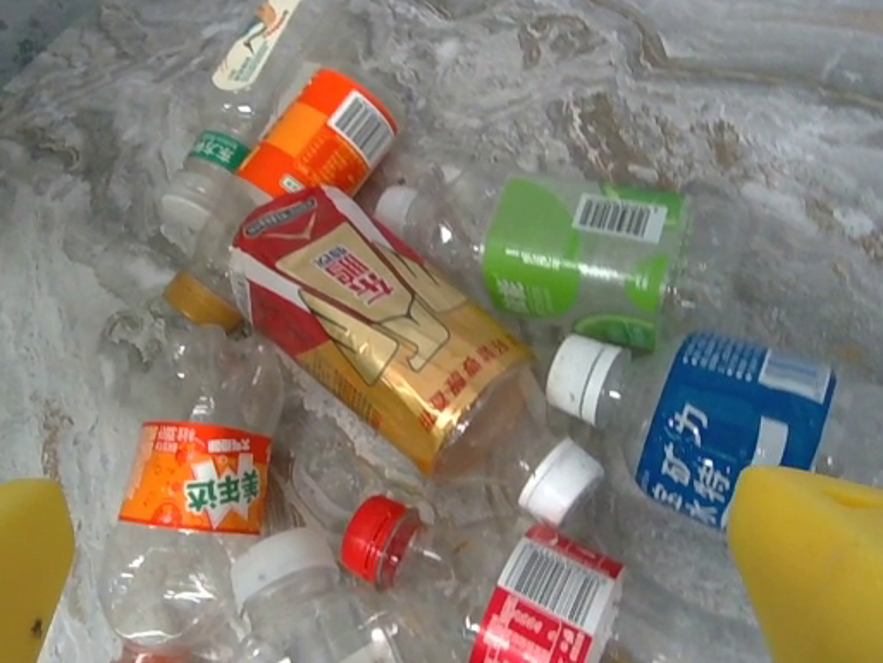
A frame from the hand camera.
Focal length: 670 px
- the green bottle side relative to gripper (left/right): right
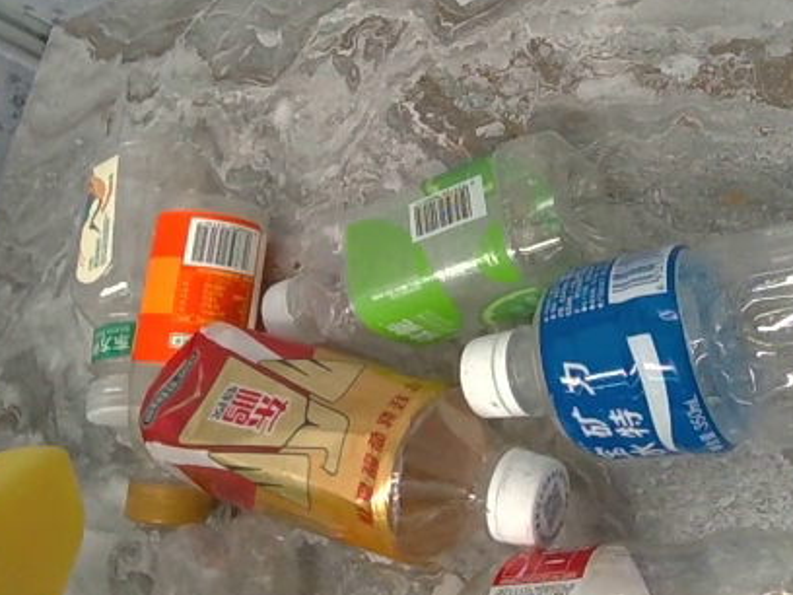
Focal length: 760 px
- the blue-label bottle located at x=655, y=352 side relative to gripper (left/right): right
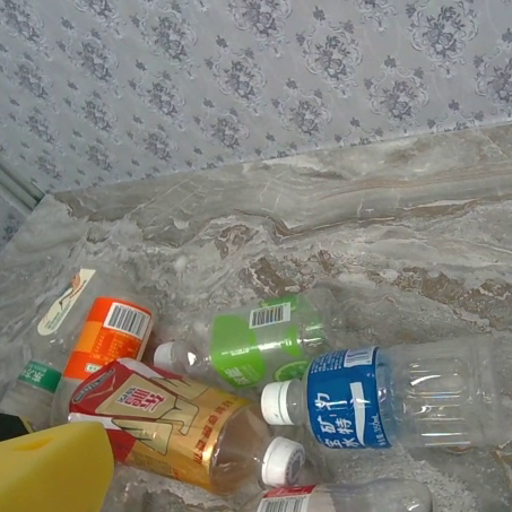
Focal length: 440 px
- the blue-labelled bottle located at x=378, y=398 side relative to gripper (left/right): right
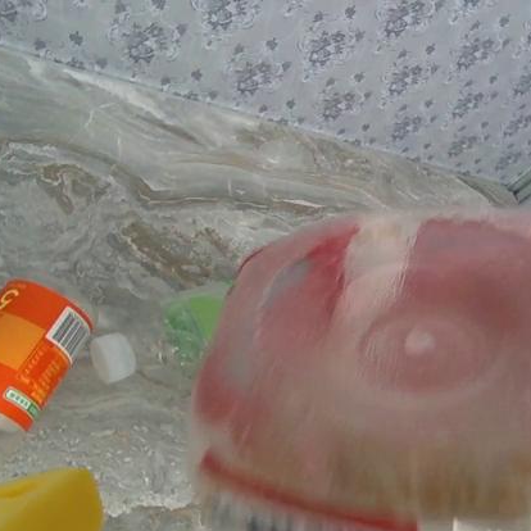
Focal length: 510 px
- the green cap located at x=187, y=321 side relative to gripper (left/right): left
